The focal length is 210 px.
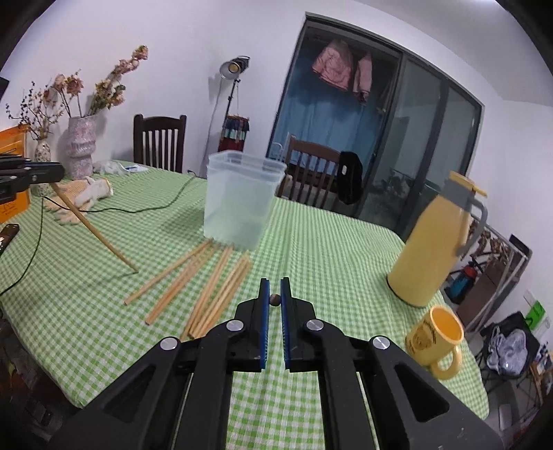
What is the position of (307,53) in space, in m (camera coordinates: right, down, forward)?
(0.472, -2.550, 2.287)

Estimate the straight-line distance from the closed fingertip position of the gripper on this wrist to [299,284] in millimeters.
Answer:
276

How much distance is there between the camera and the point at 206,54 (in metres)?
1.182

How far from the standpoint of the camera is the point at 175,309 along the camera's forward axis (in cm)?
27.0

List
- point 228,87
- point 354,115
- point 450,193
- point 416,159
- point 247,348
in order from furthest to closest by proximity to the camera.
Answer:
1. point 354,115
2. point 416,159
3. point 228,87
4. point 450,193
5. point 247,348

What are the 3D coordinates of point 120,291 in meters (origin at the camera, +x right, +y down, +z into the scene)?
(-0.240, 0.096, 0.257)

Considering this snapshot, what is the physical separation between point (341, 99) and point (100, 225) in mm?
3300

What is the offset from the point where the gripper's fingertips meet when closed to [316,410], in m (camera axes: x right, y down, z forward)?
(0.049, 0.181, 0.053)

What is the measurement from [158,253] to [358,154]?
326.0 cm

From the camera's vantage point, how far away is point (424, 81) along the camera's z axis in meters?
1.446

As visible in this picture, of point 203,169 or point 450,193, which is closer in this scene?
point 450,193

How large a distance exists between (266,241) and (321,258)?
0.449 feet

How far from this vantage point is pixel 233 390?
19.0cm

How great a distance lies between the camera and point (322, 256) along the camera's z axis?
0.505 metres

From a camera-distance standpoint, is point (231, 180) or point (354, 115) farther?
point (354, 115)

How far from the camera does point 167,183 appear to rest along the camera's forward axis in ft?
2.178

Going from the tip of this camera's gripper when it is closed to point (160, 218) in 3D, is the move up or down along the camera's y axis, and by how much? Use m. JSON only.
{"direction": "up", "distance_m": 0.063}

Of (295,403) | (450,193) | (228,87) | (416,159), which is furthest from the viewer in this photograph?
(416,159)

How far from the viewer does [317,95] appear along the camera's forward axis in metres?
2.693

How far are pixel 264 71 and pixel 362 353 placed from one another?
83.80 inches

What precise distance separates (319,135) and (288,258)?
303.9 centimetres

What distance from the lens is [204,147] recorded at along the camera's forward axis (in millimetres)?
1837

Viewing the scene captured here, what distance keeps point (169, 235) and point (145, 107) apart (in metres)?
0.977

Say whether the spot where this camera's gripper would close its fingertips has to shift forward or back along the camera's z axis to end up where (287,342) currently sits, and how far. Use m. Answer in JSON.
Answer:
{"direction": "back", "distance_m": 0.061}

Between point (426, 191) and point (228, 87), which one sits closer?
point (228, 87)

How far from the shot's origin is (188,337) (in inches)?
9.40

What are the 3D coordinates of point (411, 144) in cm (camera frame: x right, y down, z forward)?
(149.0, -91.7, 183.6)
